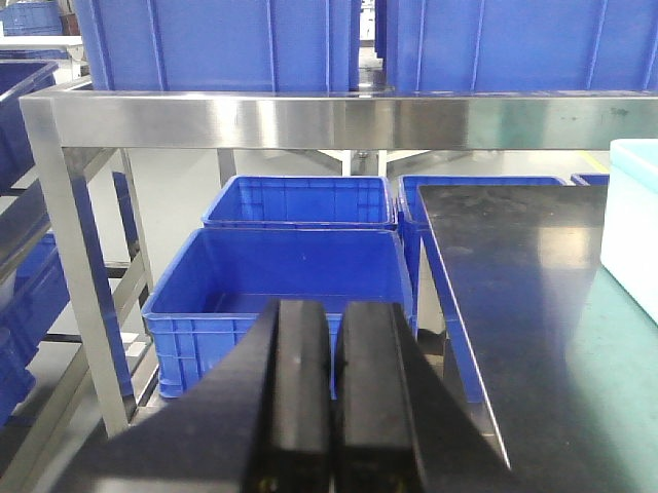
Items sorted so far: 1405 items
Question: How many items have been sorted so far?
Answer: 1405 items.

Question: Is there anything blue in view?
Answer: Yes, several blue containers.

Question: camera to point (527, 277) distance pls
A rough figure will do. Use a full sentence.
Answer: Relative to the camera, point (527, 277) sits at a depth of 41 cm.

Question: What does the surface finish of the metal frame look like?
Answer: It has a smooth, shiny silver finish that looks like brushed metal.

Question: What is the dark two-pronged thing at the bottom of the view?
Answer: The gripper's fingers.

